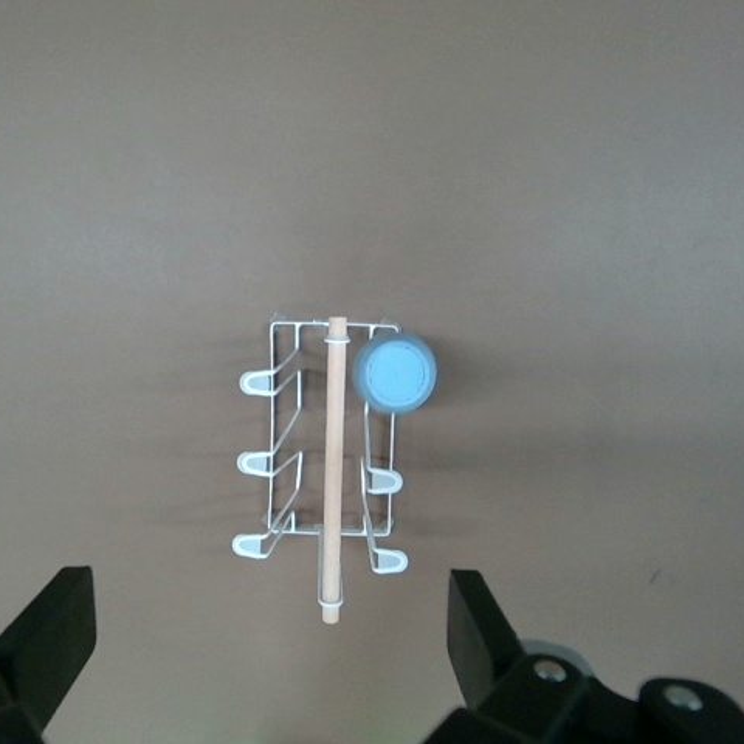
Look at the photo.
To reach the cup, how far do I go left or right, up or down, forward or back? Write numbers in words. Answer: right eight centimetres; up four centimetres; forward thirty-one centimetres
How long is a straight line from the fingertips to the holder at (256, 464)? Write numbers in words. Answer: thirty-three centimetres
